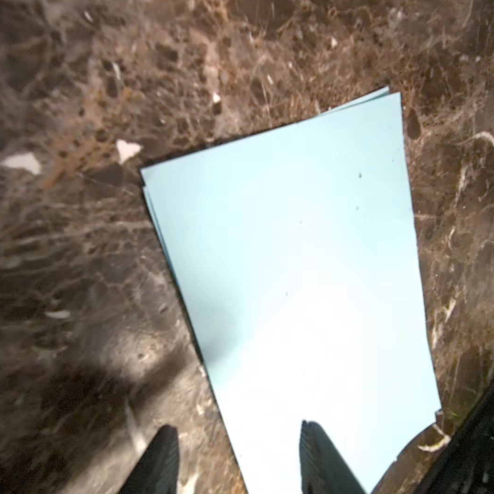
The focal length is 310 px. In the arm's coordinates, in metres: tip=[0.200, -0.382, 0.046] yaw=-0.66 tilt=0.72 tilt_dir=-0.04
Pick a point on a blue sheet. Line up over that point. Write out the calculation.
Blue sheet: at (281, 211)
Where the gripper would land: (189, 394)
Error right in the image ≈ 0.045 m
Error up in the image ≈ 0.066 m
Image right, in the arm's axes = (cos(yaw), sin(yaw)) = (cos(-0.66), sin(-0.66)) = (0.790, -0.613)
Image up, in the arm's axes = (-sin(yaw), cos(yaw)) = (0.613, 0.790)
Move = error right · image right + error up · image up = 0.045 · (0.790, -0.613) + 0.066 · (0.613, 0.790) = (0.076, 0.025) m
Target = tip + move = (0.200, -0.382) + (0.076, 0.025) = (0.276, -0.357) m
Distance to move = √(0.076² + 0.025²) = 0.080 m
Lined up to begin with (within 0.02 m)? 0.080 ≥ 0.02, so no
